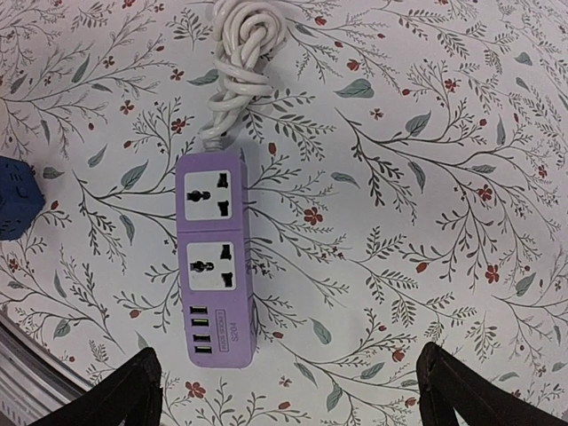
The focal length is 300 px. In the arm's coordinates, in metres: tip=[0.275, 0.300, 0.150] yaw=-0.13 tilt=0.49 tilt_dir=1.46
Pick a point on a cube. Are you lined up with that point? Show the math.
Cube: at (22, 201)
Where the gripper would land: (289, 289)
Gap right in the picture ≈ -0.245 m
Gap up in the picture ≈ 0.074 m
Picture right, in the arm's axes = (cos(yaw), sin(yaw)) = (cos(-0.13), sin(-0.13)) = (0.992, -0.130)
Picture up, in the arm's axes = (-sin(yaw), cos(yaw)) = (0.130, 0.992)
Move = gap right × picture right + gap up × picture up = -0.245 × (0.992, -0.130) + 0.074 × (0.130, 0.992) = (-0.233, 0.105) m
Target = tip + move = (0.275, 0.300) + (-0.233, 0.105) = (0.042, 0.405) m
Length of the move = √((-0.233)² + 0.105²) = 0.256 m
Lined up (within 0.02 m)? 0.256 ≥ 0.02, so no
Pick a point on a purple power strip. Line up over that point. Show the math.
Purple power strip: at (211, 221)
Where the gripper would land: (289, 289)
Gap right in the picture ≈ -0.053 m
Gap up in the picture ≈ 0.055 m
Picture right, in the arm's axes = (cos(yaw), sin(yaw)) = (cos(-0.13), sin(-0.13)) = (0.992, -0.130)
Picture up, in the arm's axes = (-sin(yaw), cos(yaw)) = (0.130, 0.992)
Move = gap right × picture right + gap up × picture up = -0.053 × (0.992, -0.130) + 0.055 × (0.130, 0.992) = (-0.045, 0.061) m
Target = tip + move = (0.275, 0.300) + (-0.045, 0.061) = (0.230, 0.361) m
Length of the move = √((-0.045)² + 0.061²) = 0.076 m
Lined up already (within 0.02 m)? 0.076 ≥ 0.02, so no
